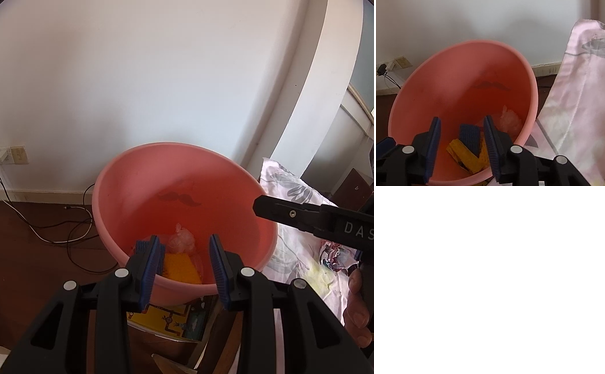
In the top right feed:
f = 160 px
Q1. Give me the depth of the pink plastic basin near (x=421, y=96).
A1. 10.7 inches.

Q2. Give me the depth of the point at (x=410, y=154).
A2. 2.8 inches.

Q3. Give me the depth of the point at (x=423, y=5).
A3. 20.0 inches.

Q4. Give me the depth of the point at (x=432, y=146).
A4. 3.4 inches.

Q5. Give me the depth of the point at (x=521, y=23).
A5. 22.0 inches.

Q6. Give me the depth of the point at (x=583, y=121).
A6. 6.0 inches.

